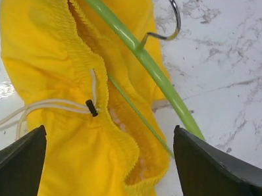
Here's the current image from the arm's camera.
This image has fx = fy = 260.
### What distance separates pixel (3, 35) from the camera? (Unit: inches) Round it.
Around 13in

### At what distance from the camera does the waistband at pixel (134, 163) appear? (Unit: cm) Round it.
Around 34cm

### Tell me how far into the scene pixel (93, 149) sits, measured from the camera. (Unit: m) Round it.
Around 0.36m

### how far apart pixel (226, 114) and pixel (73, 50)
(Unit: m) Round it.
Around 0.31m

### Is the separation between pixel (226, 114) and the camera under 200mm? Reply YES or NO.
NO

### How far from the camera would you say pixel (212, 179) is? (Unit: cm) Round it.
Around 9cm

